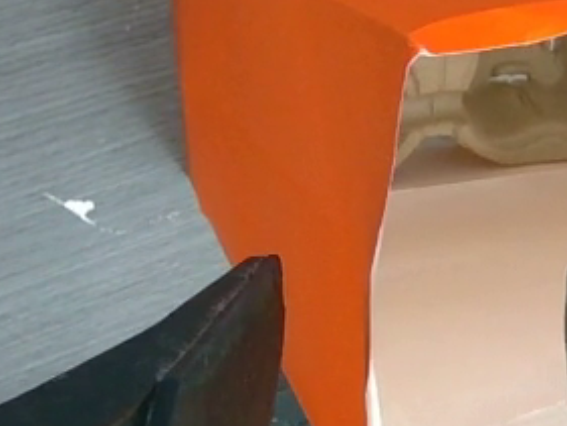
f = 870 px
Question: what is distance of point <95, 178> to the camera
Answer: ~15.3in

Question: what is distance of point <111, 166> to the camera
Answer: ~15.3in

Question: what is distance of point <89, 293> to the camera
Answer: ~16.0in

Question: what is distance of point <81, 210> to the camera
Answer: ~15.5in

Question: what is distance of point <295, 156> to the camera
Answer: ~7.8in

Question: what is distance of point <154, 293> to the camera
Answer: ~16.3in

